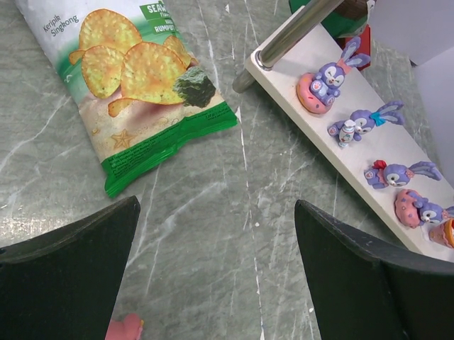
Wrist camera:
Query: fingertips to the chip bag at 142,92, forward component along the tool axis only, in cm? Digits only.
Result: 14.6
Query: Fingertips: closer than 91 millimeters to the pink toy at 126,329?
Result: No
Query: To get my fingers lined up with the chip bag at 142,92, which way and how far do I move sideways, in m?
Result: left by 0.076
